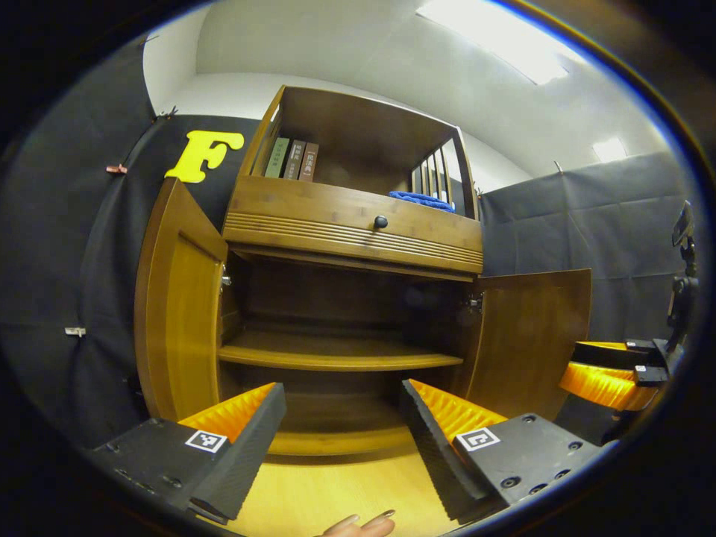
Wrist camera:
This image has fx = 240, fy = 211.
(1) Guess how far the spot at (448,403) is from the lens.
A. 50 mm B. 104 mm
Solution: B.
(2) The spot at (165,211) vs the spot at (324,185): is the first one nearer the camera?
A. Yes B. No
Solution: A.
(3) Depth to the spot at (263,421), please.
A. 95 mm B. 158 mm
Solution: A.
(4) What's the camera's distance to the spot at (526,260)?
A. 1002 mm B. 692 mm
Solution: A.
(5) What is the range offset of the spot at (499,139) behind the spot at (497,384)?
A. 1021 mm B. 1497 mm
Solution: B.
